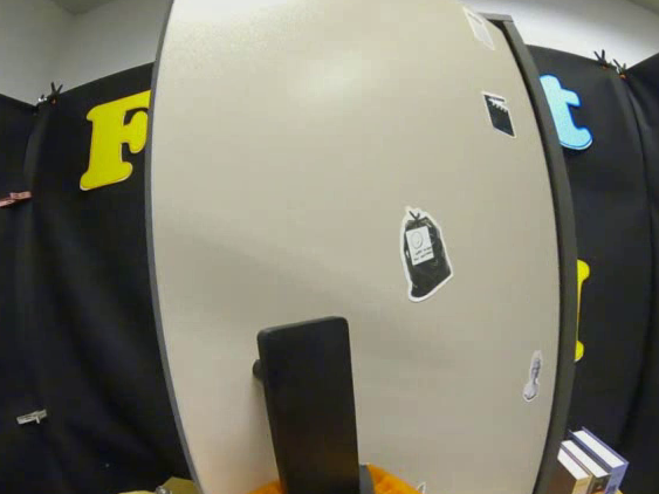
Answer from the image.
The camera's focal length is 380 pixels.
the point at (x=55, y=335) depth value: 774 millimetres
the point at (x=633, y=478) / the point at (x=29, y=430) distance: 1659 millimetres
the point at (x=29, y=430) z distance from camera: 654 millimetres
